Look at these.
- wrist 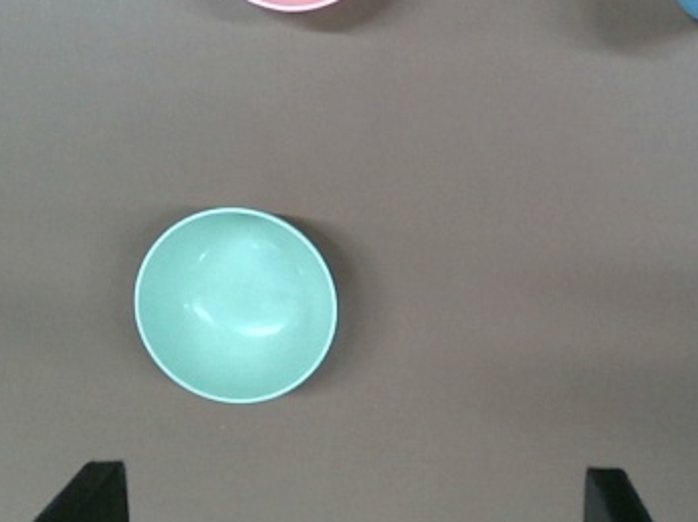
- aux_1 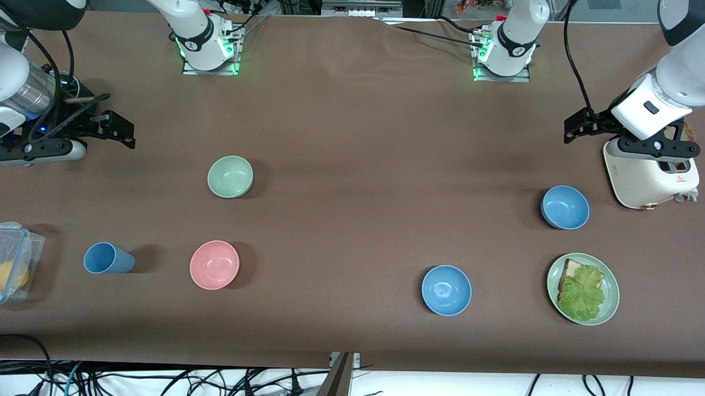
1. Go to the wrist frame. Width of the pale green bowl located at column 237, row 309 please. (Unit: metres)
0.14 m.
